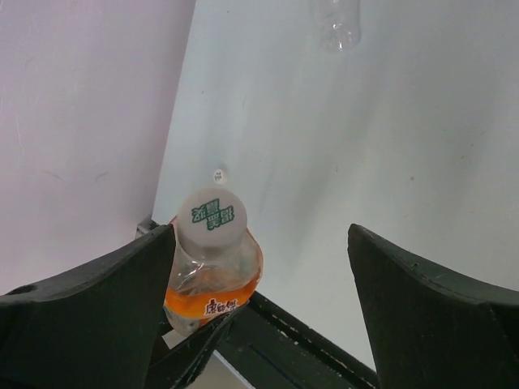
<question>If you ran a tape measure from the lens to each object, which of the cap at x=212, y=218 or the bottle at x=337, y=18 would give the larger reading?</question>
<answer>the bottle</answer>
<question>If you edit the photo so the cap at x=212, y=218 and the bottle at x=337, y=18 trade places, would the bottle at x=337, y=18 then be on the left or right of the cap at x=212, y=218?</question>
<answer>left</answer>
<question>Which is nearer to bumping into the bottom border of the picture: the bottle at x=337, y=18 or the cap at x=212, y=218?</question>
<answer>the cap</answer>
<question>Two claims: the bottle at x=337, y=18 is to the left of the cap at x=212, y=218, or the bottle at x=337, y=18 is to the right of the cap at x=212, y=218, from the camera's view. Which direction appears in the true claim: left or right?</question>
<answer>right</answer>
